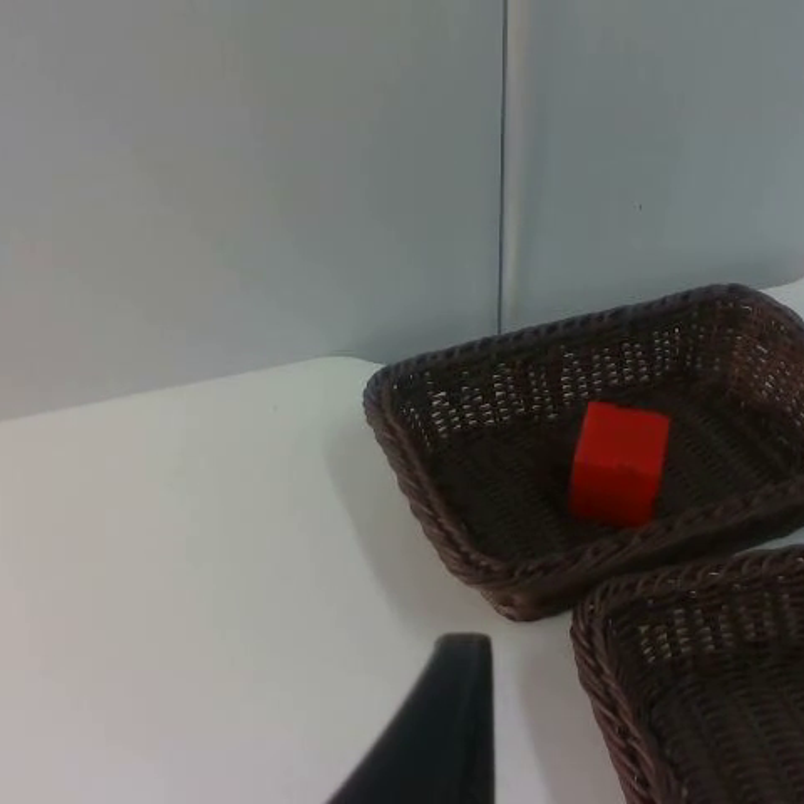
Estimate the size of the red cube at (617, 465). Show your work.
Real size ≈ 6.7 cm
Edge pixels: (606, 523), (629, 408)
Size in the image = √((629 − 606)² + (523 − 408)²) = 117 px
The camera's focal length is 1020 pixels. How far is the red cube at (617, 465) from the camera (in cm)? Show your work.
Distance from the camera = focal length × real size / size in the image = 1020 × 6.7 / 117 = 58.4 cm
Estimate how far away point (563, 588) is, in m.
0.51
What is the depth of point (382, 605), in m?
0.57
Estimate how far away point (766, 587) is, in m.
0.52
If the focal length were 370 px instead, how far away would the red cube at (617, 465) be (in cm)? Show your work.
Distance from the camera = focal length × real size / size in the image = 370 × 6.7 / 117 = 21.2 cm
